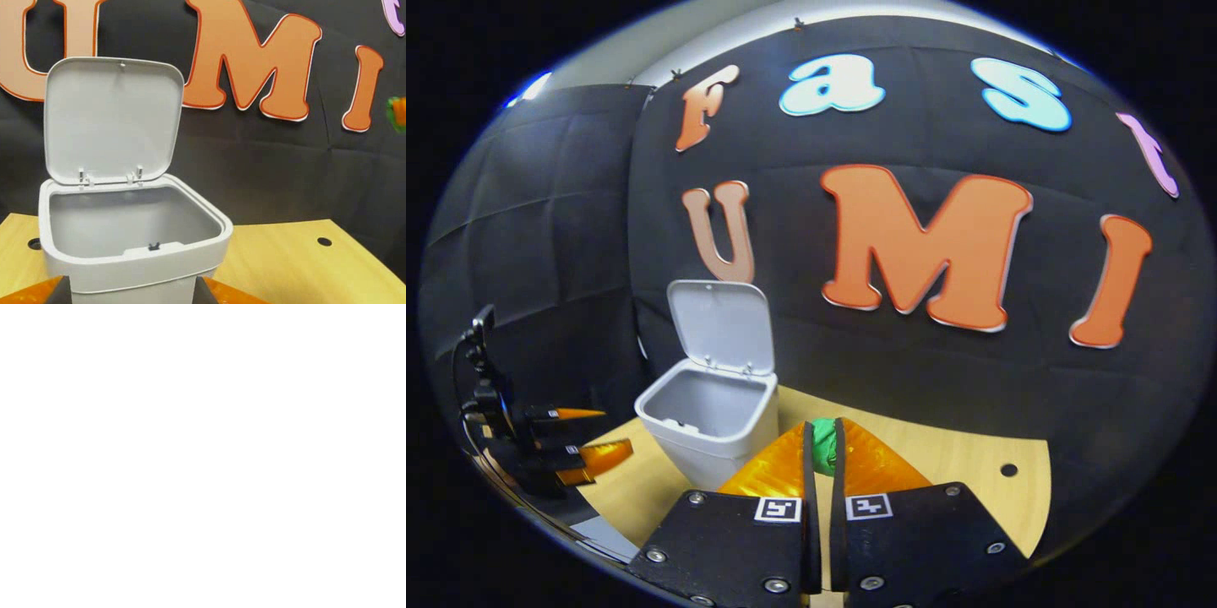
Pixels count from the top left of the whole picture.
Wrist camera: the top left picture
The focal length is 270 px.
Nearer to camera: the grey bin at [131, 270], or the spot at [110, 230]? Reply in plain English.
Weighing the grey bin at [131, 270] against the spot at [110, 230] for camera distance, the nearer is the grey bin at [131, 270].
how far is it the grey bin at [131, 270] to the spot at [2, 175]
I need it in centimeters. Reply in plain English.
The Euclidean distance from the grey bin at [131, 270] to the spot at [2, 175] measures 55.0 centimeters.
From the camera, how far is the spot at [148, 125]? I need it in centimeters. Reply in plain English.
The spot at [148, 125] lies at roughly 40.2 centimeters from the camera.
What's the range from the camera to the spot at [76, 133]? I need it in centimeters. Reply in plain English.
The camera is separated from the spot at [76, 133] by 34.1 centimeters.
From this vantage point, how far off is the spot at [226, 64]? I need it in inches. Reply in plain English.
From the viewpoint of this photo, the spot at [226, 64] is 22.3 inches away.
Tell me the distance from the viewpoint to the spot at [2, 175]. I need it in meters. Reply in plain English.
The range from the camera to the spot at [2, 175] is 0.529 meters.
